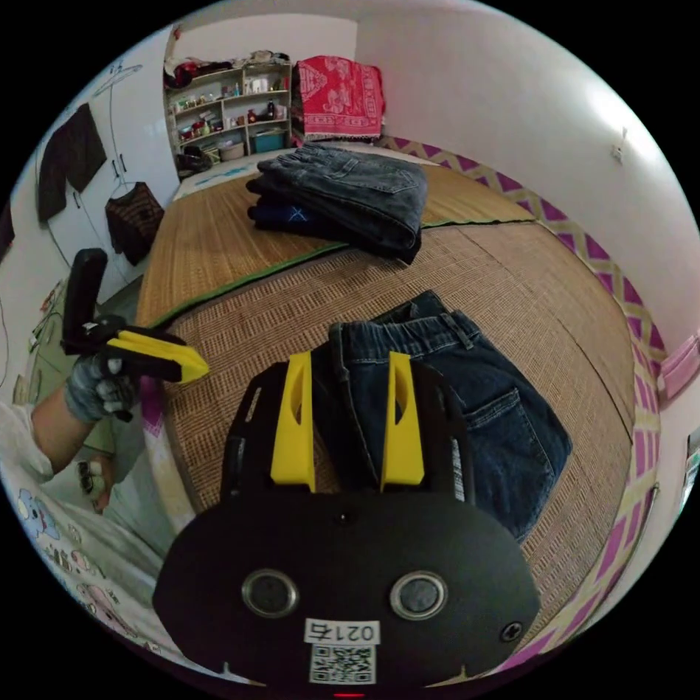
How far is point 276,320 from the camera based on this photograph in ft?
1.021

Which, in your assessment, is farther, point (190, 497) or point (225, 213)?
point (225, 213)

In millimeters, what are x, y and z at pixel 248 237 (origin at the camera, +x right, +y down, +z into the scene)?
(-248, -273, 430)

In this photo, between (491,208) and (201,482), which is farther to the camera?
(491,208)

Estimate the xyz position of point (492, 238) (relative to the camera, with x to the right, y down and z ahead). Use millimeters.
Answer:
(511, -403, 582)

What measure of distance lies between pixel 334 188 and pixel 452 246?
35.2 cm

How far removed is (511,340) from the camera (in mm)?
333

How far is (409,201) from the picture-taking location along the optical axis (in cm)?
34.2

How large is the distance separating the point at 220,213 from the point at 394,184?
552mm

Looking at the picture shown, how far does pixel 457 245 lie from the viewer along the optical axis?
500 millimetres

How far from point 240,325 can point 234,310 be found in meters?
0.038

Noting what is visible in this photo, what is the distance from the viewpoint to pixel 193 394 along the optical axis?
0.238 metres

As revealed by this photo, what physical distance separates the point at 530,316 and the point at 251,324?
594 millimetres

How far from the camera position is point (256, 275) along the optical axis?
1.170 ft

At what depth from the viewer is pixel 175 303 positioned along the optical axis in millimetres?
313

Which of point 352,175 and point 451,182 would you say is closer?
point 352,175

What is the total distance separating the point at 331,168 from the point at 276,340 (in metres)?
0.389

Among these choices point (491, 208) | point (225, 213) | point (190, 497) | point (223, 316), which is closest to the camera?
point (190, 497)

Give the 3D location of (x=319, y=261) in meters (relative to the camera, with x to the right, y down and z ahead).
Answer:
(-0.061, -0.178, 0.394)

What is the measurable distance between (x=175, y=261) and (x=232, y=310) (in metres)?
0.292

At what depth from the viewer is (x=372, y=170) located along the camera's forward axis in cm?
36.9

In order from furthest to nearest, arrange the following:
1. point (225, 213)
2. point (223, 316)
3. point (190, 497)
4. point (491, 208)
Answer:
point (491, 208), point (225, 213), point (223, 316), point (190, 497)

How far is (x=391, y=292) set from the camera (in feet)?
1.190
